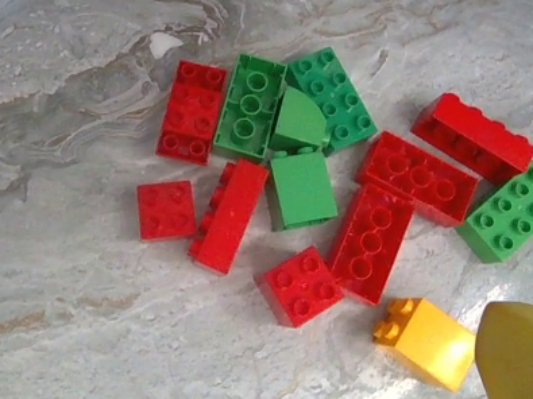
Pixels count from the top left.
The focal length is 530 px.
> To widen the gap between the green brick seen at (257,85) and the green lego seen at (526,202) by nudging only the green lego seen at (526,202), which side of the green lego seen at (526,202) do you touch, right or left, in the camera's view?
left
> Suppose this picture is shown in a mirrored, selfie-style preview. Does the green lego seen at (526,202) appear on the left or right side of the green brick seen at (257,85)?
left
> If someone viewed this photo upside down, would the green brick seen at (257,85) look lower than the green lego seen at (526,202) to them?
yes
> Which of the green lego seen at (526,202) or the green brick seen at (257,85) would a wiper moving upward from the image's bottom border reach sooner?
the green lego
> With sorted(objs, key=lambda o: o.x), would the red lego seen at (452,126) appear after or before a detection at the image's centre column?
after
